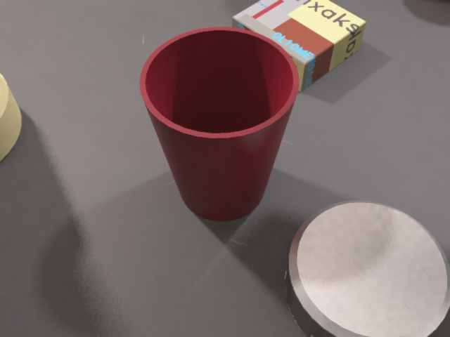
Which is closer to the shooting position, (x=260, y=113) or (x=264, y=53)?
(x=264, y=53)

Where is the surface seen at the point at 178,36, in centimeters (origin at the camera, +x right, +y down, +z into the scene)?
(-2.6, -7.3, 28.0)

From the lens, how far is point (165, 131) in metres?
0.249

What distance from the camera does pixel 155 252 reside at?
0.309 m

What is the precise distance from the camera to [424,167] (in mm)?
345

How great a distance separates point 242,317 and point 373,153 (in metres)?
0.150

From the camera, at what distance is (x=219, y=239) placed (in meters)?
0.313

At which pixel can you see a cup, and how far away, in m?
(220,100), 0.318 m

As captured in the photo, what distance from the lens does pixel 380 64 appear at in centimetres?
40.7

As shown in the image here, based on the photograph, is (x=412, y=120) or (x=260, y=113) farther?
(x=412, y=120)

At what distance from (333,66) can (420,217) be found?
0.144 meters

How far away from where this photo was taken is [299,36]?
1.259 feet

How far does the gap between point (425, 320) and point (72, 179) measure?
0.233m

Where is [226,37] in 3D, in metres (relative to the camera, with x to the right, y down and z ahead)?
(0.001, -0.074, 0.286)

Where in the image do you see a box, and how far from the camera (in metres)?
[306,33], 0.386 metres

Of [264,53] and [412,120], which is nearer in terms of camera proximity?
[264,53]

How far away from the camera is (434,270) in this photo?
26.2 cm

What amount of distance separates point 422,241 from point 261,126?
11.2cm

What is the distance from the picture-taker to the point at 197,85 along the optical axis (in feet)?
1.004
